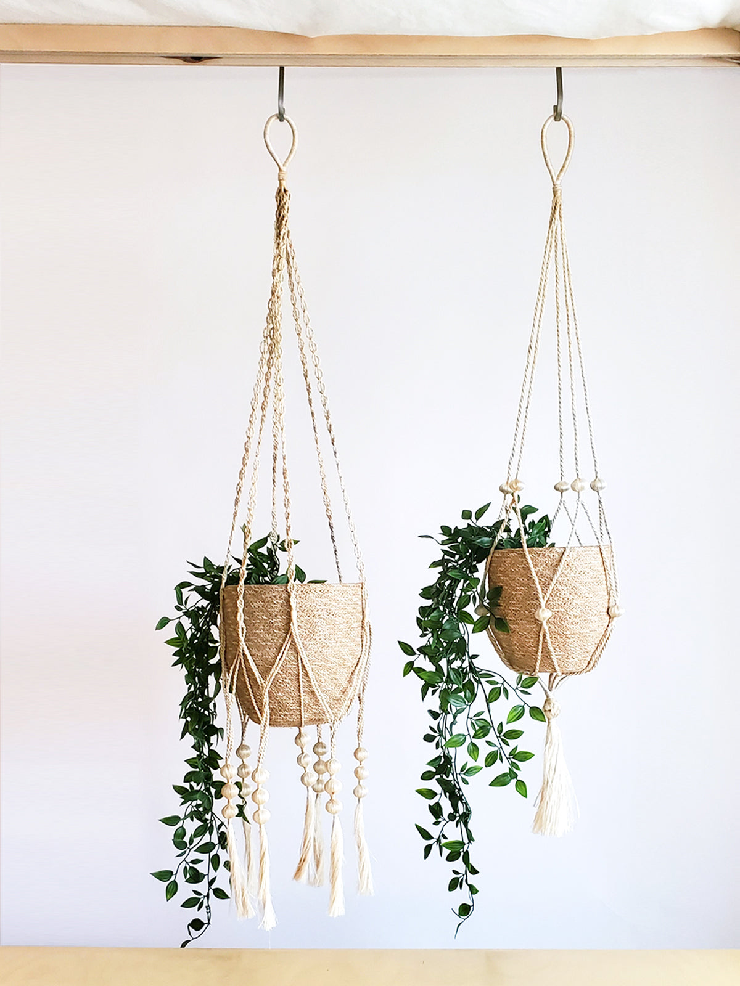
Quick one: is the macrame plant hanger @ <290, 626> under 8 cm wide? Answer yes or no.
No.
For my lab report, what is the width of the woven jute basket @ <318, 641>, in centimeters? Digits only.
17
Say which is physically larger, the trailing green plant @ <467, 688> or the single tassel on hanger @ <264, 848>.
trailing green plant
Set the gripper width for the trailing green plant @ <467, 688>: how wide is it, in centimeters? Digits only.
16
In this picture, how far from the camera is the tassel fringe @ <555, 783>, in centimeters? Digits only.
168
